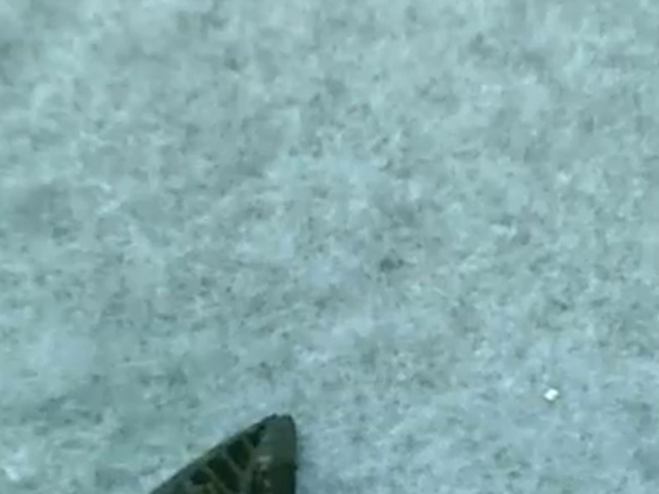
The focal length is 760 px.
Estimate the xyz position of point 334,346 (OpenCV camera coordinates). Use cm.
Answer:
(0.1, 1.6, 11.8)

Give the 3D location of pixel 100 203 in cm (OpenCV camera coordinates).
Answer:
(-3.4, -0.6, 11.5)

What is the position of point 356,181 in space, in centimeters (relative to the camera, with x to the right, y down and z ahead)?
(0.4, -1.0, 11.9)

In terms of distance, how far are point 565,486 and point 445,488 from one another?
0.020m

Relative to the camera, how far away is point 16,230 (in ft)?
0.374

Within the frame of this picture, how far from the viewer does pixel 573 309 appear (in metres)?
0.122

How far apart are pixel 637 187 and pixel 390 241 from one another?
4.2 cm

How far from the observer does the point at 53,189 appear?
11.5 centimetres

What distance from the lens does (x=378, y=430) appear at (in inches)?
4.67

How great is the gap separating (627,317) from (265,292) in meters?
0.059

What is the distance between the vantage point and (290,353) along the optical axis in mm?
118

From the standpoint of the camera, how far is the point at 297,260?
0.118m

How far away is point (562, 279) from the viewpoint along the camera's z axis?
0.400 feet

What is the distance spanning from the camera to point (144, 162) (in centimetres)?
11.6

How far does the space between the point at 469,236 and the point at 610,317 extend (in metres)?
0.027

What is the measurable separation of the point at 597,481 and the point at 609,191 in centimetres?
4.7

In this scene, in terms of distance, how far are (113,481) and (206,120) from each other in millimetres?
56

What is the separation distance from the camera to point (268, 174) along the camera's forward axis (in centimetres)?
11.8
